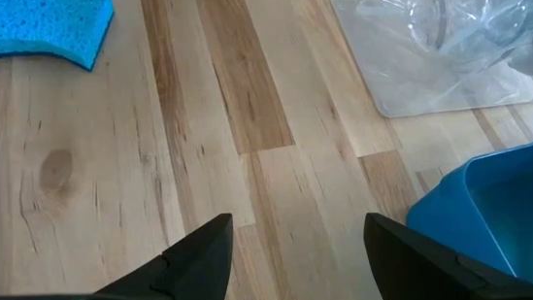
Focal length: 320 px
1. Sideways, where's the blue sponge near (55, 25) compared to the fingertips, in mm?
left: 157 mm
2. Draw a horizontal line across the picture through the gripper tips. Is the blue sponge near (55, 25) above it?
yes
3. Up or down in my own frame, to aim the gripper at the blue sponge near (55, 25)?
up
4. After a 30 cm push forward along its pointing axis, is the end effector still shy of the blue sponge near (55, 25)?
no
